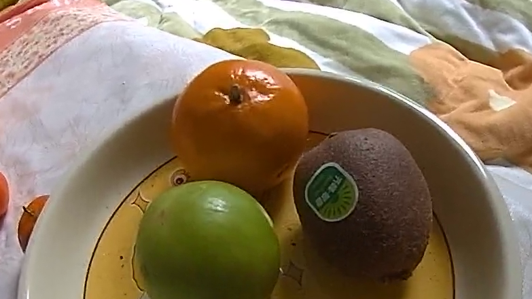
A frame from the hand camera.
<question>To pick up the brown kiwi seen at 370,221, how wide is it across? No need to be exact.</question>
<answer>5 centimeters</answer>
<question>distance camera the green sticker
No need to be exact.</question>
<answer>15 centimeters</answer>
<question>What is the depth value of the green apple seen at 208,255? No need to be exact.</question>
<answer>13 centimeters</answer>
